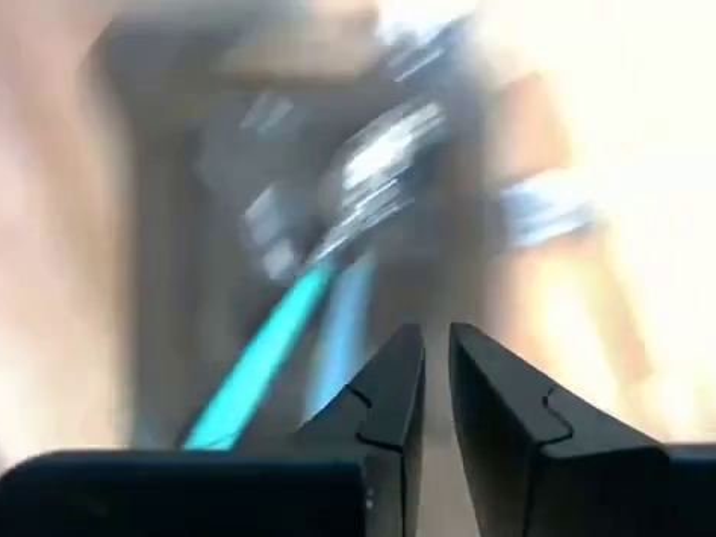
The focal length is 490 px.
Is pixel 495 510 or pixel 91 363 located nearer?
pixel 495 510

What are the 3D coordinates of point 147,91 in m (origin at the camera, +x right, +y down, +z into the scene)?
(-0.099, -0.084, 0.241)

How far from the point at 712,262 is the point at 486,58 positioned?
17.3cm

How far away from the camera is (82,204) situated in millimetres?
241

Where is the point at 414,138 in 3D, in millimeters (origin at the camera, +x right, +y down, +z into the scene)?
(29, -66, 250)

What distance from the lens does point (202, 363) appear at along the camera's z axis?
24.8 cm

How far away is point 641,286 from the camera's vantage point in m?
0.263

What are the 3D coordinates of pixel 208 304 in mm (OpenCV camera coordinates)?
(-72, 18, 247)

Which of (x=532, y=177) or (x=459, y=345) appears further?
(x=532, y=177)

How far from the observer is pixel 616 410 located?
265 mm

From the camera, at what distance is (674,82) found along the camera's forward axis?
259mm

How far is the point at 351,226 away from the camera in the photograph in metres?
0.250

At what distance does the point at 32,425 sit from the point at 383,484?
0.845 ft

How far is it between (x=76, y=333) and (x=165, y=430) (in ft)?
0.203

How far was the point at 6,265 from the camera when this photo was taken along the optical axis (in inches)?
9.42

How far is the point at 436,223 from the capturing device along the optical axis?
0.253 metres

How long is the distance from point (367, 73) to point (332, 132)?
0.035m

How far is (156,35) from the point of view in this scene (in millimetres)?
240

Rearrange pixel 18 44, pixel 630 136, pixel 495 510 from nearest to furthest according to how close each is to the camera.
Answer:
pixel 495 510 → pixel 18 44 → pixel 630 136

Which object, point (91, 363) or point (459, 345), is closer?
point (459, 345)

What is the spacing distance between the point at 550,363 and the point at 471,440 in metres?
0.193

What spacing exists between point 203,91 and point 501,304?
183 mm

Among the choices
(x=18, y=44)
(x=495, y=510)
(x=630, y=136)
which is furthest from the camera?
(x=630, y=136)
